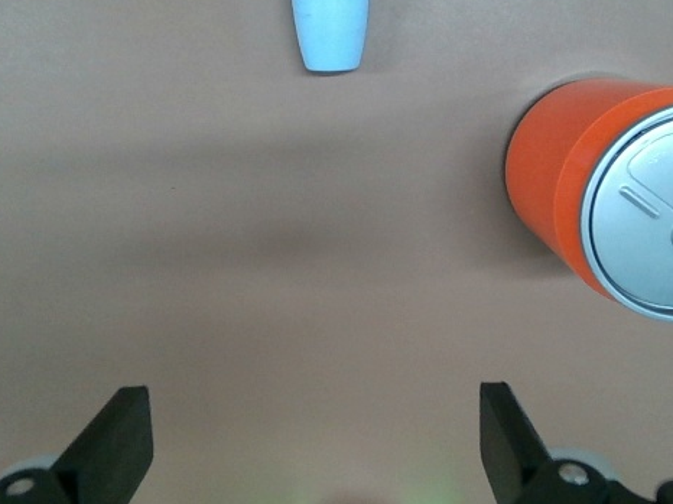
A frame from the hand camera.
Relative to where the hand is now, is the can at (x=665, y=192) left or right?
Right.
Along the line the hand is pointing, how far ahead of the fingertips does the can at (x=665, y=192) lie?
Approx. 238 millimetres.
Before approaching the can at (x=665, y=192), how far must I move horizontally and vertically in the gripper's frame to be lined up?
237 millimetres to the right, 29 millimetres up.
